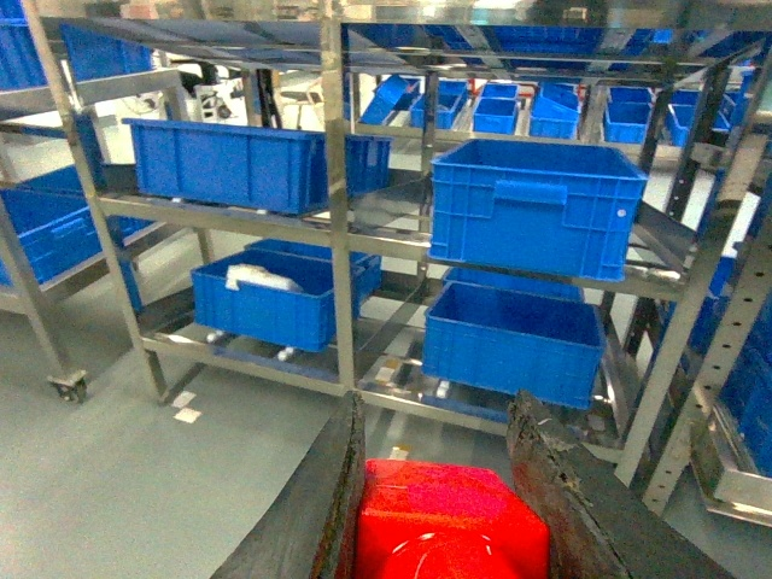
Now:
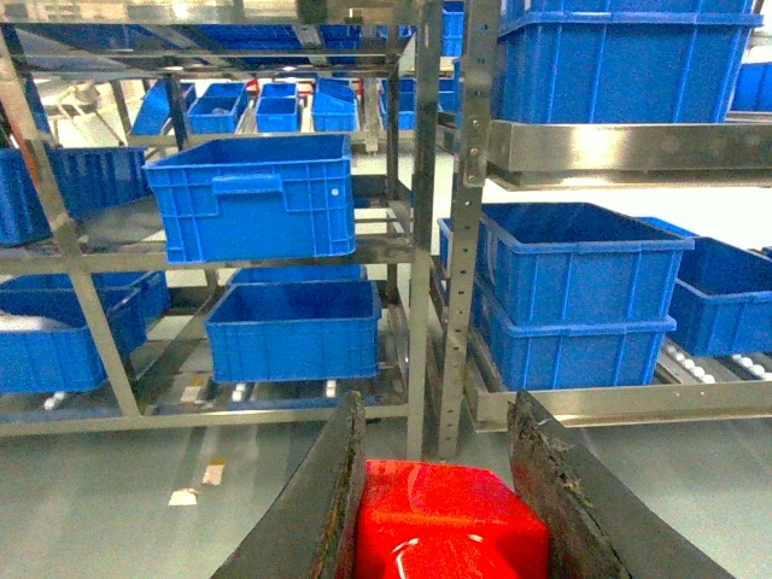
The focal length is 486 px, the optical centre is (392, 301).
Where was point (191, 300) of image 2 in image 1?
[397, 286]
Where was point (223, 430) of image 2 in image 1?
[410, 418]
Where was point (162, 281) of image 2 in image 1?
[378, 264]
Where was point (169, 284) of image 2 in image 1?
[382, 267]
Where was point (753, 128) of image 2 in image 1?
out of view
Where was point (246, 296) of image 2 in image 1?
[459, 294]
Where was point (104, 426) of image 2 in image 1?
[321, 388]
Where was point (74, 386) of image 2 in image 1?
[302, 345]
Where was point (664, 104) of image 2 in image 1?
out of view
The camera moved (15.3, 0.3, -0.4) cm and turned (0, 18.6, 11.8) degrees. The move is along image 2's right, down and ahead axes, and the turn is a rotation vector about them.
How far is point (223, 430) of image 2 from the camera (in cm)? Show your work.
In image 1: (410, 418)
Lens distortion: small
With the camera's turn undone = (410, 418) rotated by (0, -18.6, -11.8) degrees = (274, 432)
Shift in x = 274 - 223 = 51 px
Pixels from centre = 274 - 392 = -118 px
Depth = (focal length × move right - pixels from centre × move ahead) / shift = (486 × 15.3 - (-118) × (-0.4)) / 51 = (7435.8 - 47.2) / 51 = 7388.6 / 51 = 144.9 cm
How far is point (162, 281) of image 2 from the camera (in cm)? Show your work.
In image 1: (378, 264)
Lens distortion: small
With the camera's turn undone = (378, 264) rotated by (0, -18.6, -11.8) degrees = (206, 282)
Shift in x = 206 - 162 = 44 px
Pixels from centre = 206 - 392 = -186 px
Depth = (focal length × move right - pixels from centre × move ahead) / shift = (486 × 15.3 - (-186) × (-0.4)) / 44 = (7435.8 - 74.4) / 44 = 7361.4 / 44 = 167.3 cm
